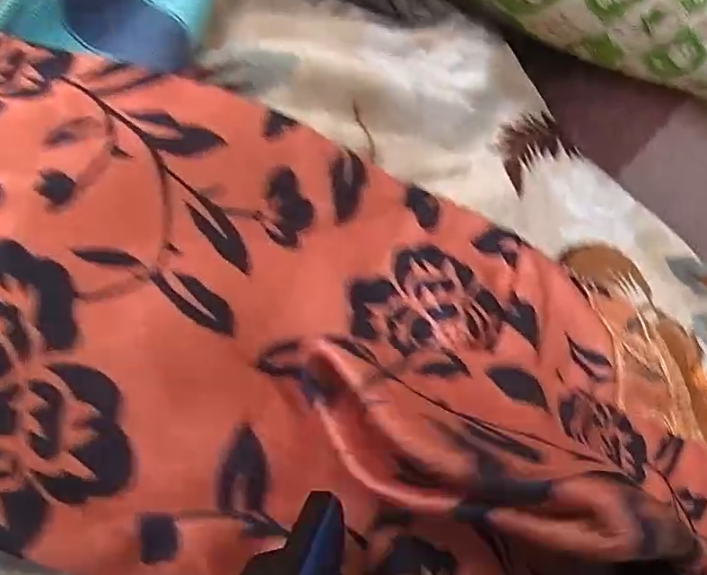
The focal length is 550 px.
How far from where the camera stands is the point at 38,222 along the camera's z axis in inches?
5.27

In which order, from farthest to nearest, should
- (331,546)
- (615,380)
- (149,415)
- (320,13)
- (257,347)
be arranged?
(320,13)
(615,380)
(257,347)
(149,415)
(331,546)

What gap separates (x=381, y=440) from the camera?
13.9cm

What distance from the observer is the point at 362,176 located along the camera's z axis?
0.215 meters

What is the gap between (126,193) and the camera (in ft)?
0.503

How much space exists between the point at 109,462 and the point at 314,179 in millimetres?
123

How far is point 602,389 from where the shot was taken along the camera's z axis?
0.236 metres

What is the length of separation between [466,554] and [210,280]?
107 mm

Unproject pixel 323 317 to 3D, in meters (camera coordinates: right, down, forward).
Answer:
(-0.010, 0.009, 0.178)

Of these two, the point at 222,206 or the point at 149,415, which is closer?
the point at 149,415

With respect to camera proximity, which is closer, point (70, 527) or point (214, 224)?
point (70, 527)

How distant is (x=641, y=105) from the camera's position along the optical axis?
0.389 m

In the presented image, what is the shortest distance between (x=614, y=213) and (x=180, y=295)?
0.333 m

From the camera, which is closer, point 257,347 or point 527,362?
point 257,347

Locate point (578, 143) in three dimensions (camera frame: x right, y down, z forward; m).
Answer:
(0.181, -0.125, 0.421)

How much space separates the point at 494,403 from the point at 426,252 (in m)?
0.071

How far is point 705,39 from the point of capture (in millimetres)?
289

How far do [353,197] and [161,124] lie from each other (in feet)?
0.256

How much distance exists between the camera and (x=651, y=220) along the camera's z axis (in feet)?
1.269

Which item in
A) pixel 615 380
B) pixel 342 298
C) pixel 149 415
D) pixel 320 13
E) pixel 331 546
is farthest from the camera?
pixel 320 13

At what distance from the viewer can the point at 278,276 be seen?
17.6cm

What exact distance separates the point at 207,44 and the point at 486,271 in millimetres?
159

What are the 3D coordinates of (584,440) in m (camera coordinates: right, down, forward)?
(0.088, 0.059, 0.193)
